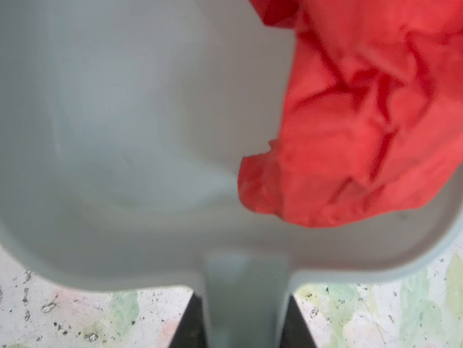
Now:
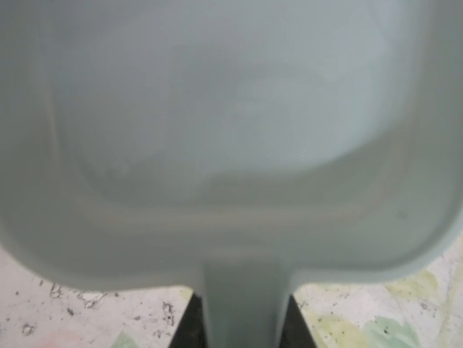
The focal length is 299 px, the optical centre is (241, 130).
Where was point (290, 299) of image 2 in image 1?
on the gripper
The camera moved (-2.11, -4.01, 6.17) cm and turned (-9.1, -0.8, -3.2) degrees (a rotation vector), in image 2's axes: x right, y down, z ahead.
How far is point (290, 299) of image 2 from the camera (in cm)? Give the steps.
Same point in image 1: it moves with the camera, so can't triangulate
Estimated depth ~ 8.8 cm
